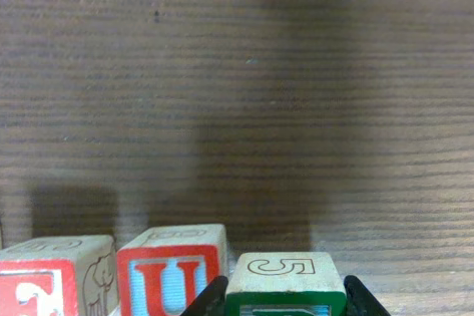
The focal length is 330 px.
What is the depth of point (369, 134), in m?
0.130
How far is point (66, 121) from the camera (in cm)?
11.9
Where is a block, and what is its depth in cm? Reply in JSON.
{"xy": [285, 291], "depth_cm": 7.5}
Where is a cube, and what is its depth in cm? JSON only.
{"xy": [42, 300], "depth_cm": 9.4}
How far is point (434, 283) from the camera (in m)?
0.137
